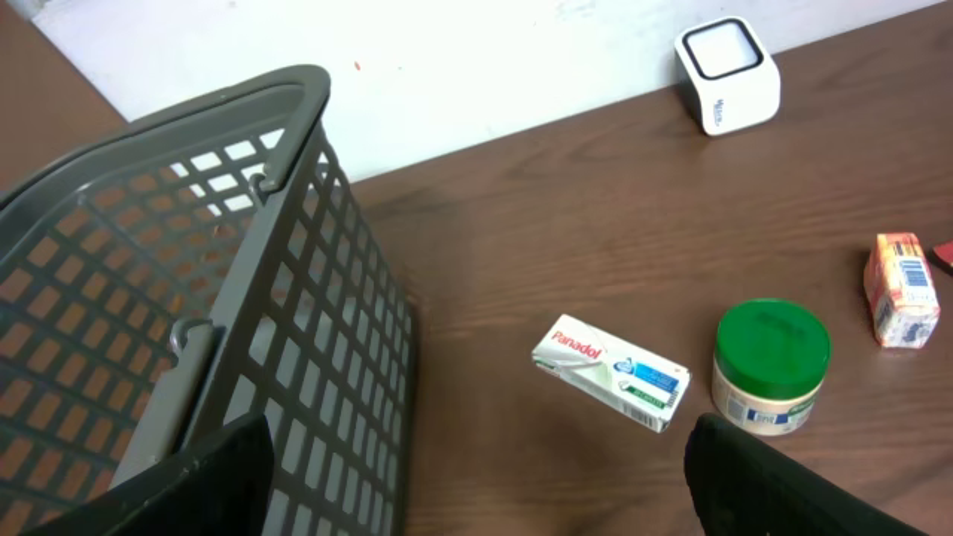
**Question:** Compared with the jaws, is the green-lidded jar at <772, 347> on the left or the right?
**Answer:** It's right for the green-lidded jar at <772, 347>.

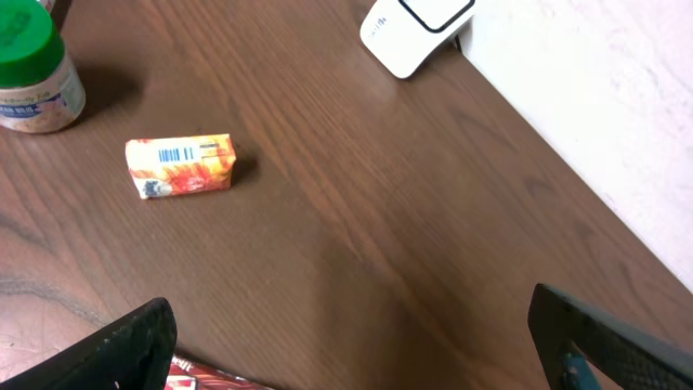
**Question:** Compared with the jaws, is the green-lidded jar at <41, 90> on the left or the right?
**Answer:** It's left for the green-lidded jar at <41, 90>.

